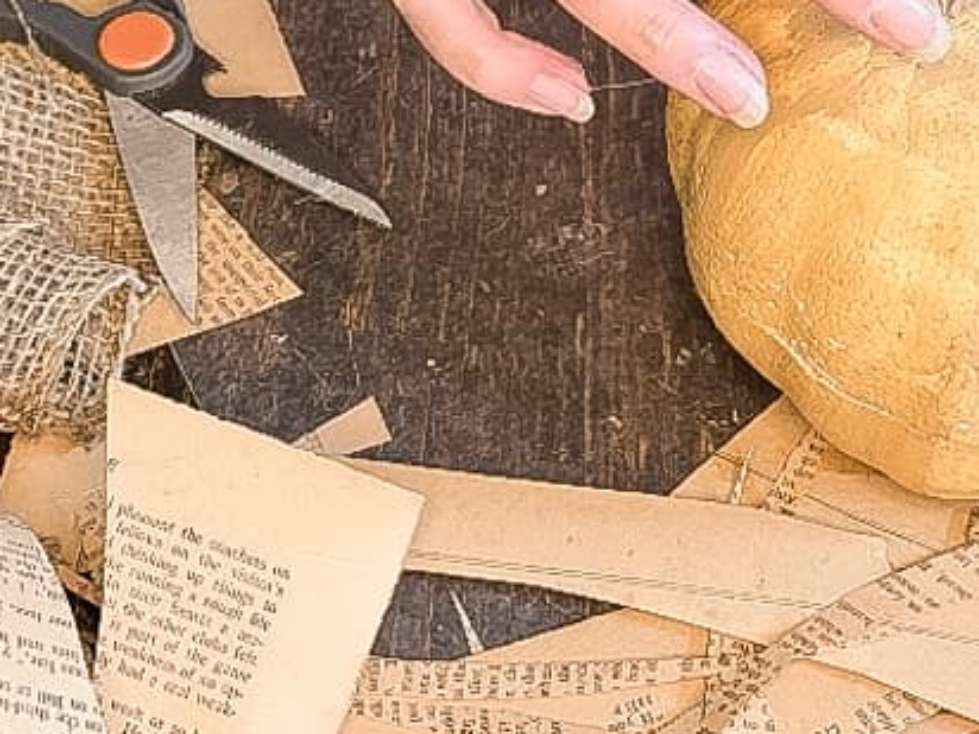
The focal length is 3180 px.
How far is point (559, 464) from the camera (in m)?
0.688
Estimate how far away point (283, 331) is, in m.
0.703
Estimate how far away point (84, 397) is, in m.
0.677
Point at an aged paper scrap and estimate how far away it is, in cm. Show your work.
Pixel: (638, 549)
Edge pixels: (362, 469), (880, 573)
Apparent size = √((880 - 362)² + (573 - 469)²) = 528 px
Actual size ≈ 11.2 cm
Depth = focal length · actual size / apparent size = 3180 · 11.2 / 528 = 67.5 cm
